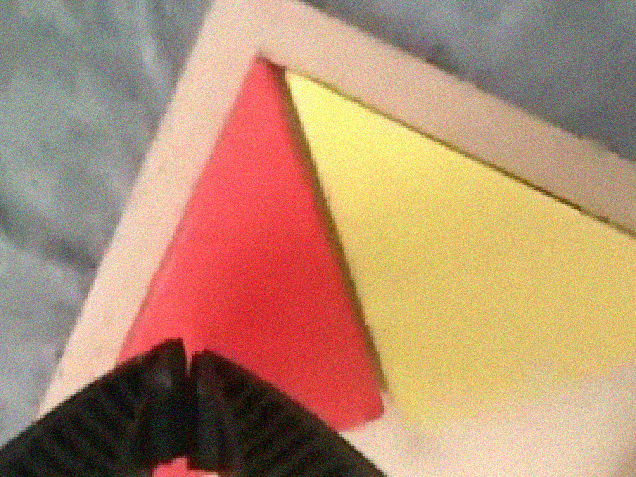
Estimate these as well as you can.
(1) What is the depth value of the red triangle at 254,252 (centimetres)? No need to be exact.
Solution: 13 centimetres
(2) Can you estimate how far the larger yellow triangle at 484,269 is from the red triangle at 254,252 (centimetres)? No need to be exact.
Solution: 4 centimetres
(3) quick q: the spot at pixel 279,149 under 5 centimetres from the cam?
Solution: no
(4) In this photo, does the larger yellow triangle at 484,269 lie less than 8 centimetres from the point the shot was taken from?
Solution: no
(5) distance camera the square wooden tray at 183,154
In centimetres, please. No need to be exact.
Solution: 13 centimetres
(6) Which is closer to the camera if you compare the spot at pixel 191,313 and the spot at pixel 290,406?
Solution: the spot at pixel 290,406
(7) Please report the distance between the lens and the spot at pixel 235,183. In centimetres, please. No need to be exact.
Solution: 13 centimetres
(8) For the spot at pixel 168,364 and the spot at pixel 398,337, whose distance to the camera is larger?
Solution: the spot at pixel 398,337
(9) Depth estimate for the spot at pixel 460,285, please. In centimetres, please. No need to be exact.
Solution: 14 centimetres
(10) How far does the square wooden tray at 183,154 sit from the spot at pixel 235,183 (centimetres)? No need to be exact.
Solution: 1 centimetre
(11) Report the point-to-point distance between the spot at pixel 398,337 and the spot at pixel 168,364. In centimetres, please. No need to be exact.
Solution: 4 centimetres
